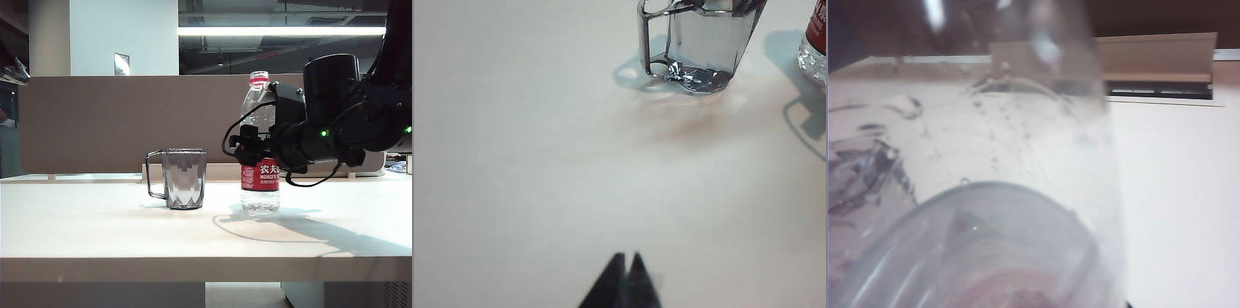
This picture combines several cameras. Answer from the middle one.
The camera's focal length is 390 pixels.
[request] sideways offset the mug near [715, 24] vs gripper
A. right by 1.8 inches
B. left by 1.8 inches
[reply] A
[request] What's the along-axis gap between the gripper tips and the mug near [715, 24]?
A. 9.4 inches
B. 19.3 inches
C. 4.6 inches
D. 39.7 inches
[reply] A
